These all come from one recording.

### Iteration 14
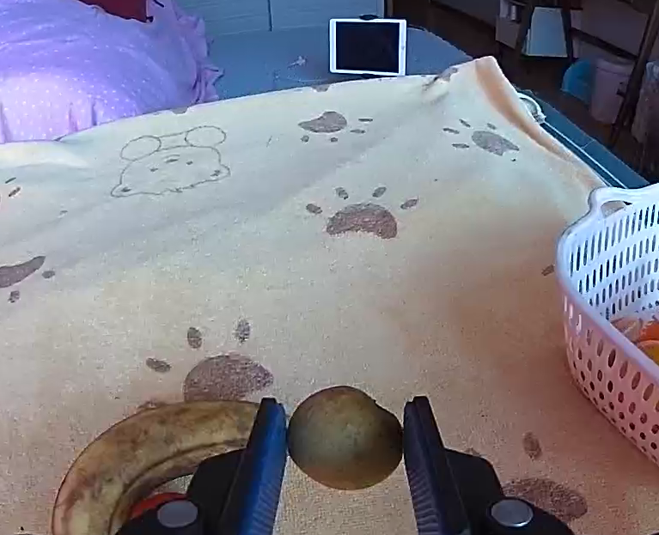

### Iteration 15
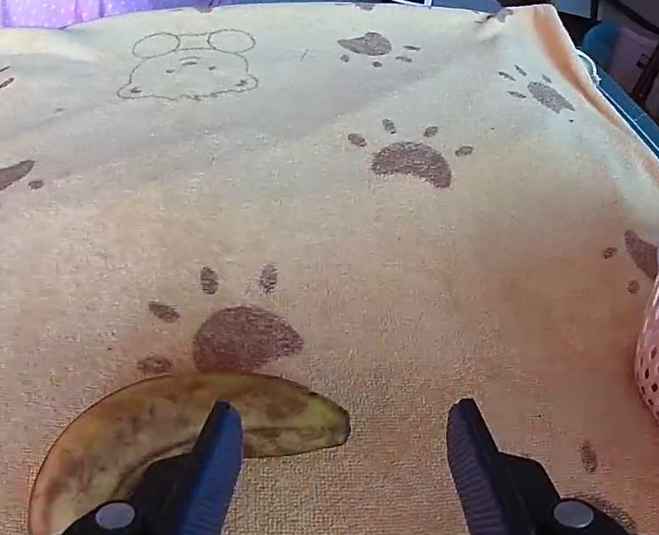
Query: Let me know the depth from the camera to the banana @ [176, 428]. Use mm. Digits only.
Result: 160
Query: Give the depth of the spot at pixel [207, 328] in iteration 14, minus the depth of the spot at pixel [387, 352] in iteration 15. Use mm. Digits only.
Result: 66
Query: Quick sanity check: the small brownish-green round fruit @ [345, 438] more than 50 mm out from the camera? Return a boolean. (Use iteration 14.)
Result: True
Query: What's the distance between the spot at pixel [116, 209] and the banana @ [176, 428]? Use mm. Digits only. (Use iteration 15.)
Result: 131
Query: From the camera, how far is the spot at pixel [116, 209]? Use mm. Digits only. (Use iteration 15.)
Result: 247
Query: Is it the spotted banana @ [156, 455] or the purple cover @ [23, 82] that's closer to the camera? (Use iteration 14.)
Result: spotted banana
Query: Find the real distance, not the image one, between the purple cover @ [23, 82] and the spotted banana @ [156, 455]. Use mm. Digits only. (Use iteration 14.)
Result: 948
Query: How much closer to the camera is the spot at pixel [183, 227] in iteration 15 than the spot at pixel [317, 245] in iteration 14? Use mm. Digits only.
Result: 80
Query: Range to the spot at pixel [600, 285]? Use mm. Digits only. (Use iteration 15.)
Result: 250
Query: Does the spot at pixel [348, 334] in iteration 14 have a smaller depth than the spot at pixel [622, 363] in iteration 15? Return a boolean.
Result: False
